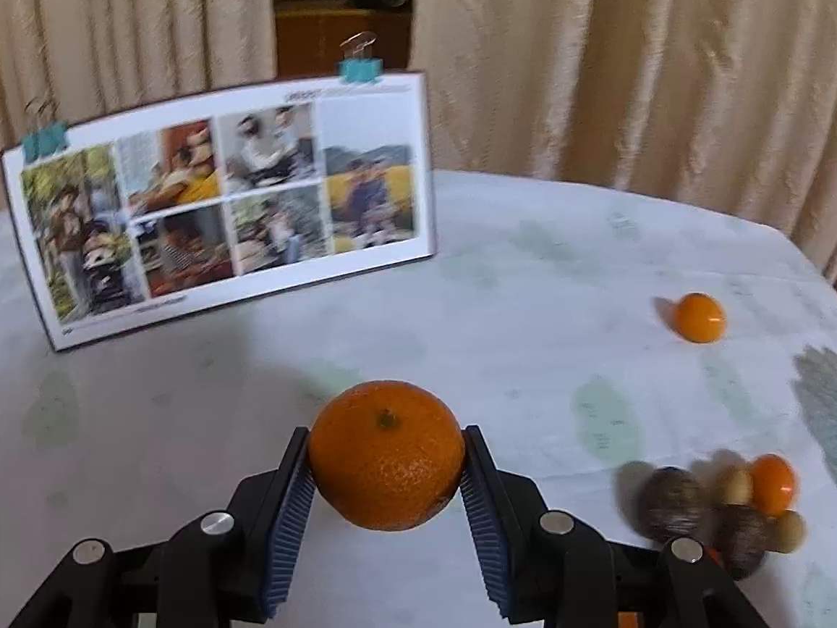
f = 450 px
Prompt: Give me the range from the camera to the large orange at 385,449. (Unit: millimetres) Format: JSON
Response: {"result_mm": 99}

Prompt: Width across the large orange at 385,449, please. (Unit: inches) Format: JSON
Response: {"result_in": 1.5}

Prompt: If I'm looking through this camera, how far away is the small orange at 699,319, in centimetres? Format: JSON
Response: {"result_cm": 27.6}

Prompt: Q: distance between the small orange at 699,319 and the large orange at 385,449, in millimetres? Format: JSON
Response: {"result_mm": 297}

